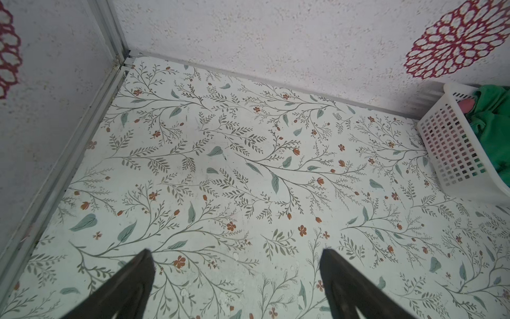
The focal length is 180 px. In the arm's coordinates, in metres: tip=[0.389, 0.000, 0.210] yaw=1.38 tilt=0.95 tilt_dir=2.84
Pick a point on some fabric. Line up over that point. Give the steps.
Fabric: at (234, 174)
Spot straight below the gripper: (217, 258)
Gap right in the image ≈ 0.024 m
Gap up in the image ≈ 0.132 m
Image right, in the arm's axes = (cos(yaw), sin(yaw)) = (cos(1.38), sin(1.38)) = (0.190, 0.982)
Image up, in the arm's axes = (-sin(yaw), cos(yaw)) = (-0.982, 0.190)
Move = gap right · image right + gap up · image up = 0.024 · (0.190, 0.982) + 0.132 · (-0.982, 0.190) = (-0.125, 0.049) m
Goal = tip + move = (0.389, 0.000) + (-0.125, 0.049) = (0.264, 0.049) m
Distance to move = √((-0.125)² + 0.049²) = 0.134 m
Lined up before the move (within 0.02 m)? 0.134 ≥ 0.02, so no
